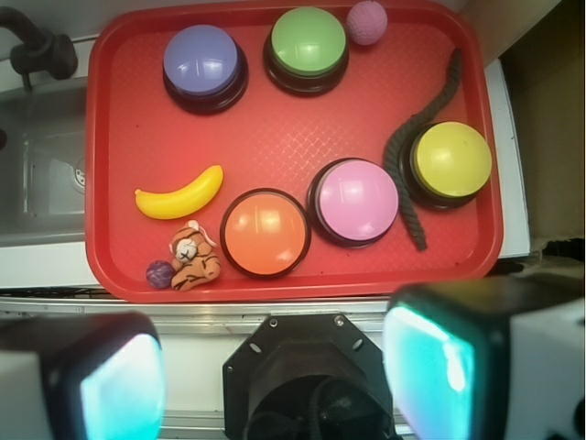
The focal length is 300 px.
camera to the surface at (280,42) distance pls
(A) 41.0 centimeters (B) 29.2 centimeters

B

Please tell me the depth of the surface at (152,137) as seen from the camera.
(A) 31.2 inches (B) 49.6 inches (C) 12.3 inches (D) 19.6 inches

C

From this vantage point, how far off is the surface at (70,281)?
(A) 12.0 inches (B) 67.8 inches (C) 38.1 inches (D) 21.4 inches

A

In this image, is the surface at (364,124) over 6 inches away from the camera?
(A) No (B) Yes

B

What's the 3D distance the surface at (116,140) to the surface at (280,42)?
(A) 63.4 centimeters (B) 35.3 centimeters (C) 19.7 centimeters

C

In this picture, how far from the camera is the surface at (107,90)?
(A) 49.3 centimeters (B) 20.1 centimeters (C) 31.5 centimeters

C

